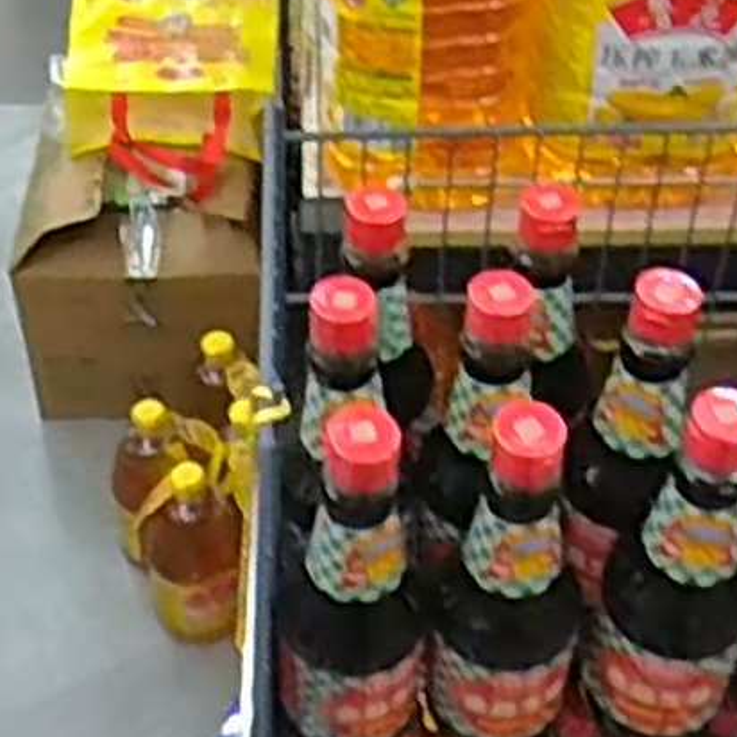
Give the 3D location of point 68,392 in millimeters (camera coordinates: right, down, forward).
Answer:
(-429, 34, 1869)

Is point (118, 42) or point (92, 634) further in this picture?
point (118, 42)

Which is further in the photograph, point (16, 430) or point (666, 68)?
point (16, 430)

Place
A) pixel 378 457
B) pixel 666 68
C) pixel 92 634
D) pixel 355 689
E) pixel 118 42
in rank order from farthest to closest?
pixel 118 42 > pixel 92 634 > pixel 666 68 > pixel 355 689 > pixel 378 457

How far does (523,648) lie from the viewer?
2.468 feet

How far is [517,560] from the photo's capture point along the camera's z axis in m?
0.70

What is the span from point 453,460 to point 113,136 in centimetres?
108.2

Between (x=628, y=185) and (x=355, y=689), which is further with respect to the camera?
(x=628, y=185)

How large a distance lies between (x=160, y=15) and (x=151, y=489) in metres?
0.68

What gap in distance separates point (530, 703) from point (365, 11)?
17.33 inches

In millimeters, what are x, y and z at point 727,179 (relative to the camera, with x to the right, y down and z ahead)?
(251, -132, 907)

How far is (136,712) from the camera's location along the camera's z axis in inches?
60.73

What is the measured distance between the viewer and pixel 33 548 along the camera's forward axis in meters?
1.77

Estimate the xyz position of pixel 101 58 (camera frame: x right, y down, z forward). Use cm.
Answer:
(-37.4, -43.4, 179.7)

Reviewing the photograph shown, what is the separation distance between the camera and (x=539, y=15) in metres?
0.86

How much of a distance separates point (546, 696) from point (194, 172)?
3.546 ft

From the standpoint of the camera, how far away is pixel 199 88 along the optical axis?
1723 mm

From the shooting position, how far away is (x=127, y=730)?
60.25 inches

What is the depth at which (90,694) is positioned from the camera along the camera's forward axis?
1573 mm

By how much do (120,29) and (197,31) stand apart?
115 millimetres

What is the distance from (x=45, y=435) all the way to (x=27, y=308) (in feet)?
0.71

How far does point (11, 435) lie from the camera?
1.90 m

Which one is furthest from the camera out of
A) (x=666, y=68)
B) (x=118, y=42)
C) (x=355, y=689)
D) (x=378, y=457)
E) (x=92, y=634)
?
(x=118, y=42)
